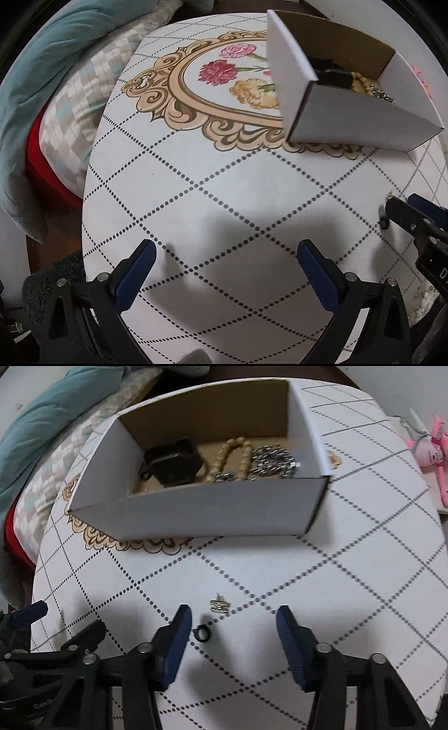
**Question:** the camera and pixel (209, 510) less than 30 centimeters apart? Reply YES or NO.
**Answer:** YES

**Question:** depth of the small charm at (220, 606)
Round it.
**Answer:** about 14 centimeters

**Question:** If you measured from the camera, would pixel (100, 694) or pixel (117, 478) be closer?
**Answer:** pixel (100, 694)

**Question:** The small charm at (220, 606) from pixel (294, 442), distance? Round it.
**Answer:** about 15 centimeters

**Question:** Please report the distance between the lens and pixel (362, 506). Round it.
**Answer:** about 14 centimeters

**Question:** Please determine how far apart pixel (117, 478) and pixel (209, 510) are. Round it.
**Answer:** about 12 centimeters

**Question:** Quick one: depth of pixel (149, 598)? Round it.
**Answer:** about 15 centimeters

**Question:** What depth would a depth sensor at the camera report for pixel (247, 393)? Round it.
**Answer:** about 13 centimeters

